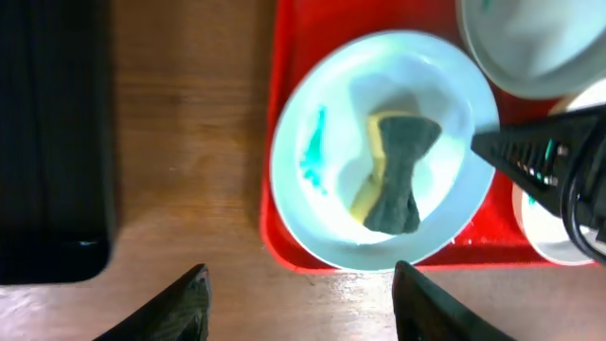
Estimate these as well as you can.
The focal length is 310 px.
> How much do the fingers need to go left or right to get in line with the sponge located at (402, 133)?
right by 70 mm
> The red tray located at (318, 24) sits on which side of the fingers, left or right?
right
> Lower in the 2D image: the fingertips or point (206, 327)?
point (206, 327)
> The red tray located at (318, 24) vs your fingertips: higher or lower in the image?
higher
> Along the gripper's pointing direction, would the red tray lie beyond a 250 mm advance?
no
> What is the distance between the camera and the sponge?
215 mm
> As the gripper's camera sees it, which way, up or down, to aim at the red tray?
up
